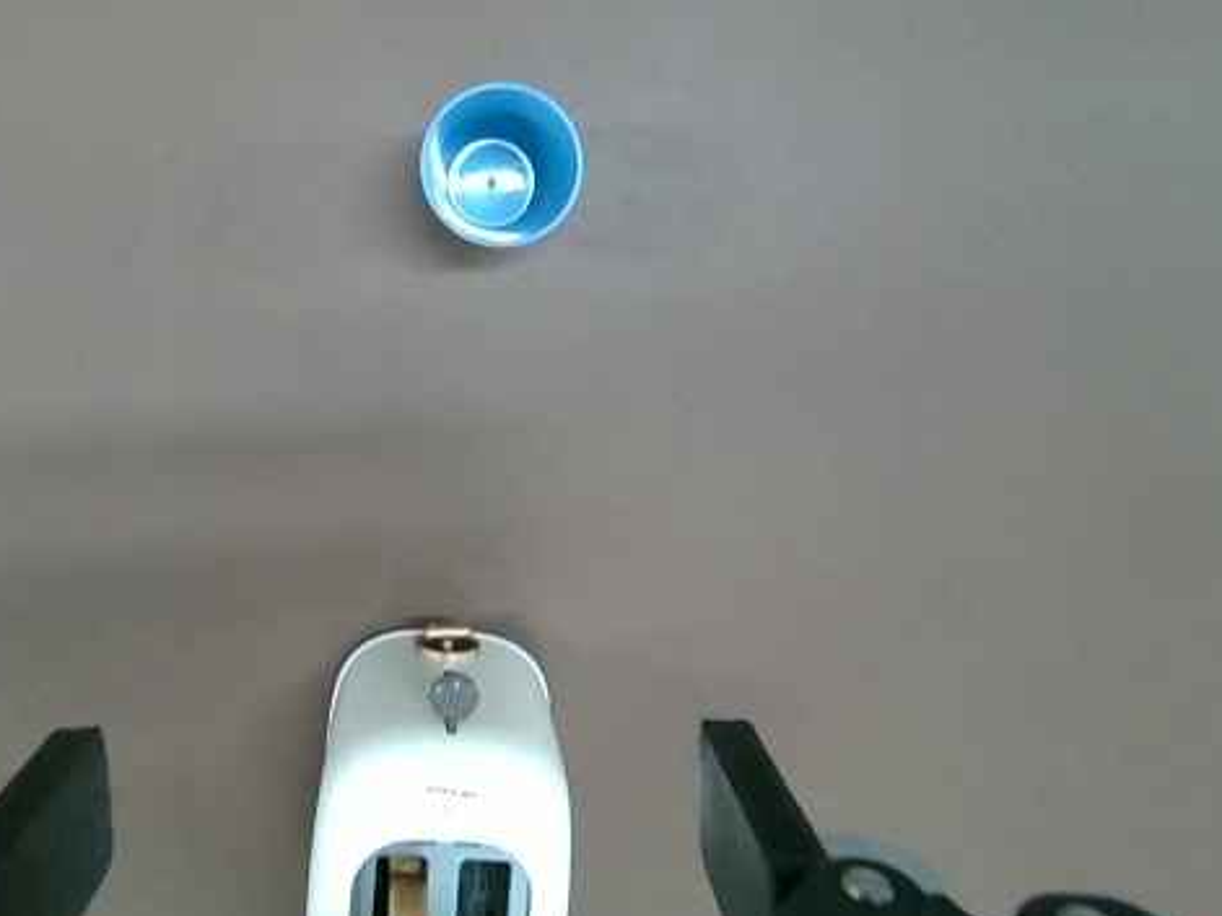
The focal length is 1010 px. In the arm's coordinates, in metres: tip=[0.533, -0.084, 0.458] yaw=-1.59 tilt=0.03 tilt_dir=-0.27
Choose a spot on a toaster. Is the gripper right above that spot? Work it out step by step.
Toaster: at (437, 810)
Going straight down, the gripper lands at: (440, 408)
Offset right in the picture ≈ -0.003 m
Offset up in the picture ≈ -0.194 m
Picture right, in the arm's axes = (cos(yaw), sin(yaw)) = (cos(-1.59), sin(-1.59)) = (-0.019, -1.000)
Picture up, in the arm's axes = (-sin(yaw), cos(yaw)) = (1.000, -0.019)
Move = offset right * picture right + offset up * picture up = -0.003 * (-0.019, -1.000) + (-0.194) * (1.000, -0.019) = (-0.194, 0.007) m
Goal = tip + move = (0.533, -0.084) + (-0.194, 0.007) = (0.339, -0.077) m
Distance to move = sqrt((-0.194)^2 + 0.007^2) = 0.194 m
Lined up (within 0.02 m)? 0.194 >= 0.02, so no
